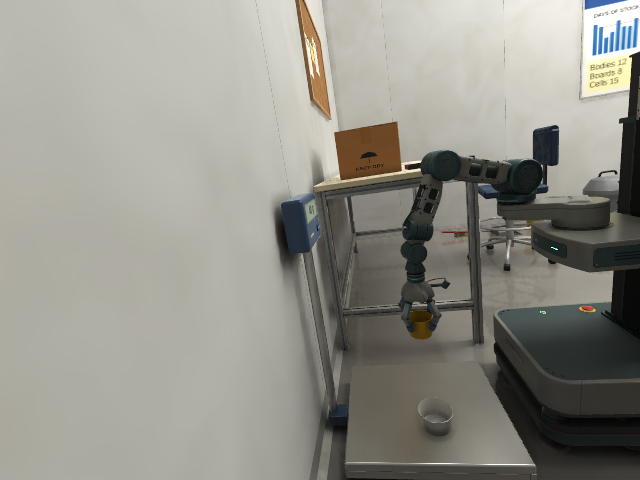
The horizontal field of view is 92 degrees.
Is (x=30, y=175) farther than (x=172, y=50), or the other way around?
(x=172, y=50)

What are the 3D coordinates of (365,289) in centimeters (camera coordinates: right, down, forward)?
(34.0, 37.0, 230.2)

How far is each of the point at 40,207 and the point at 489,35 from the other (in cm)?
397.6

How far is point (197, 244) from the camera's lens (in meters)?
0.480

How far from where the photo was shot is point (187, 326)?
43.2cm

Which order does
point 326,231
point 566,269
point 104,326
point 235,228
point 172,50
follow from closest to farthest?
point 104,326 < point 172,50 < point 235,228 < point 326,231 < point 566,269

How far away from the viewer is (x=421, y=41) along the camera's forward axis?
3183mm

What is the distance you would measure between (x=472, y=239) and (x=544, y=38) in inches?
118.36

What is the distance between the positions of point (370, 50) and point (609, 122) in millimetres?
2536

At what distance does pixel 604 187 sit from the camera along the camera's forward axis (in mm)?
2741

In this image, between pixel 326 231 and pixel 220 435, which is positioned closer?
pixel 220 435

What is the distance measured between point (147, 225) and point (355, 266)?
253.9 cm

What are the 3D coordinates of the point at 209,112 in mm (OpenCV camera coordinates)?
(-203, -234, 566)

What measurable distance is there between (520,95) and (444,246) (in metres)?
1.776

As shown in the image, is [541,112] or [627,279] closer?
[627,279]

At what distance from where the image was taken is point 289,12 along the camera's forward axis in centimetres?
142.9

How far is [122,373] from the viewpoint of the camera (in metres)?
0.319

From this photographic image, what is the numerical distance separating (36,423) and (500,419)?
3.774 feet

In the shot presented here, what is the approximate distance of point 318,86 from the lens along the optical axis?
2.048 meters

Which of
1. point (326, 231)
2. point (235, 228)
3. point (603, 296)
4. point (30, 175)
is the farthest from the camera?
point (603, 296)

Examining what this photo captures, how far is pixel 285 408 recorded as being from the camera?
77.8cm

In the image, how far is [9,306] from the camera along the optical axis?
0.230 m

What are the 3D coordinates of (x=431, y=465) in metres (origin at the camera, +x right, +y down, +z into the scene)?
(0.312, 0.631, 0.862)
